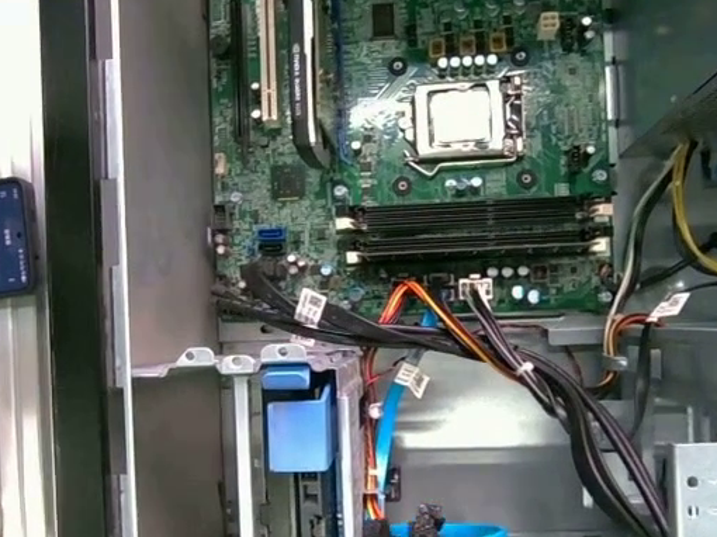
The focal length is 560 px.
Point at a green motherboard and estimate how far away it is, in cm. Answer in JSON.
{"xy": [412, 127], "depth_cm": 34.2}
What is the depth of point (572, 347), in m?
0.34
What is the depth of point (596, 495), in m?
0.23
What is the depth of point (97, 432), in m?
0.20
